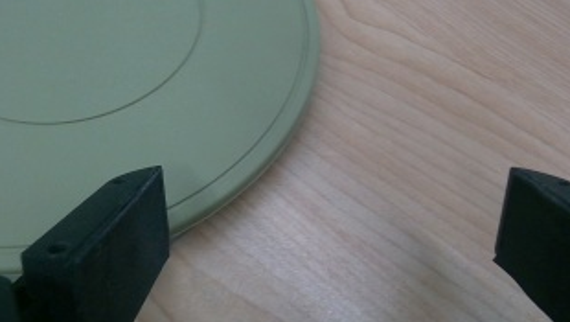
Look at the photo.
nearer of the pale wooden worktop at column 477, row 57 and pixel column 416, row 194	pixel column 416, row 194
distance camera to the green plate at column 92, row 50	117 millimeters
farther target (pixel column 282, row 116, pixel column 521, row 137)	pixel column 521, row 137
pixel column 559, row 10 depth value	174 millimeters
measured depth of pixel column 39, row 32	119 millimeters
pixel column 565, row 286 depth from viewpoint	72 millimeters
